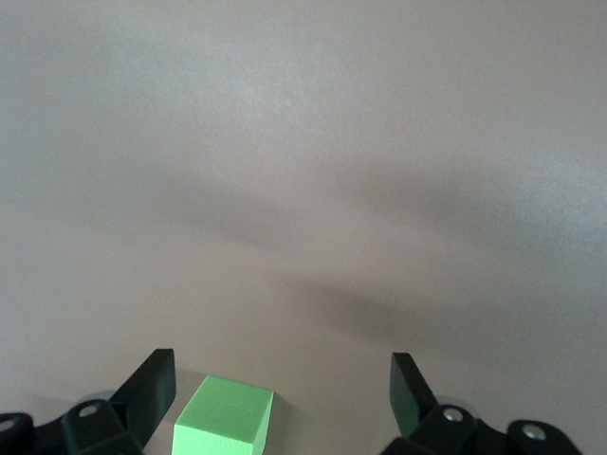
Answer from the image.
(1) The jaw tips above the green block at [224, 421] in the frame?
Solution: yes
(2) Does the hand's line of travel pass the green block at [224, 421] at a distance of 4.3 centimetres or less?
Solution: no
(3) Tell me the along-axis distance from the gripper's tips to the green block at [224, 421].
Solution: 10.4 centimetres
